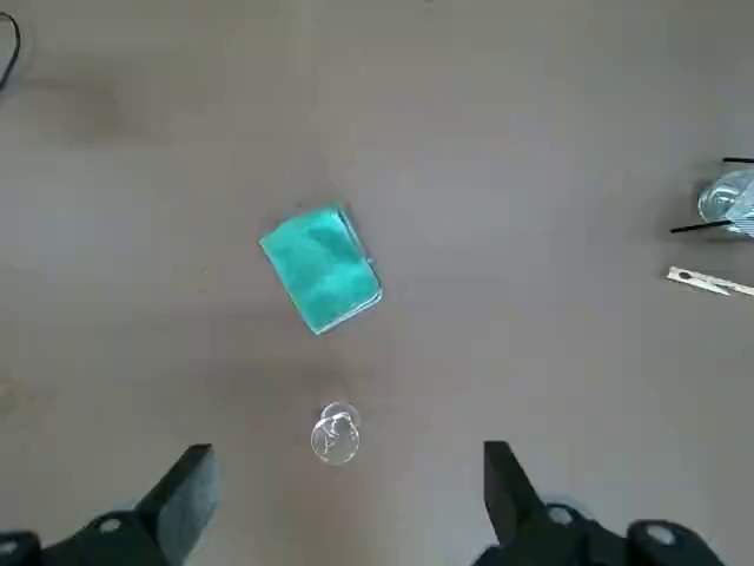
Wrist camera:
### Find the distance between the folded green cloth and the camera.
0.599 m.

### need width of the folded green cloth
0.116 m.

